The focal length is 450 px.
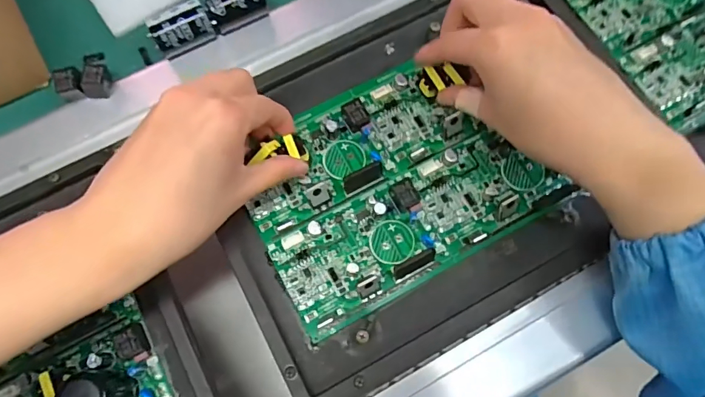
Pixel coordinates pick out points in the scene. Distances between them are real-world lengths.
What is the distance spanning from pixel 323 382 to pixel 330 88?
0.211 metres

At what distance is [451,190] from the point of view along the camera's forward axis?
324 millimetres

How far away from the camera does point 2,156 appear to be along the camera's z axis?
323 mm

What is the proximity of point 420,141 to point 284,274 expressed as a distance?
13.8 centimetres

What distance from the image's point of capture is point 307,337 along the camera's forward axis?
0.295 meters

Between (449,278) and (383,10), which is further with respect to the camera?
(383,10)

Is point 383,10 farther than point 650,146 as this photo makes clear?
Yes

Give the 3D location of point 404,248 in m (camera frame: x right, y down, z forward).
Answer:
(0.036, 0.035, 0.313)

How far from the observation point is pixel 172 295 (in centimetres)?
29.4

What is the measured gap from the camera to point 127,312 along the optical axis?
0.301 metres

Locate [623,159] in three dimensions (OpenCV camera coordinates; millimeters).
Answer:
(139, -20, 232)

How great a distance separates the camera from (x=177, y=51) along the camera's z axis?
33.9 centimetres

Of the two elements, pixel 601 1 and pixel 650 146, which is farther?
pixel 601 1

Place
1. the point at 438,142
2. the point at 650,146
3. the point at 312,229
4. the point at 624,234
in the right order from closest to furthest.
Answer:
the point at 650,146 < the point at 624,234 < the point at 312,229 < the point at 438,142

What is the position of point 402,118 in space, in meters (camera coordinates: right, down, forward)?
(0.038, -0.060, 0.341)

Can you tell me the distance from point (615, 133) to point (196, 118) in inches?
8.31

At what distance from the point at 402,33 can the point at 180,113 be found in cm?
20.8

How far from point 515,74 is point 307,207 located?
6.30 inches

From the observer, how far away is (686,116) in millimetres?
336

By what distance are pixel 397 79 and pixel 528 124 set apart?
11.6 cm

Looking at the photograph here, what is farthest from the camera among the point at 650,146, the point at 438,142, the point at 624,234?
the point at 438,142

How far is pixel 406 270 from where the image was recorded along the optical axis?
0.302 metres

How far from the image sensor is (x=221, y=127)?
229 mm
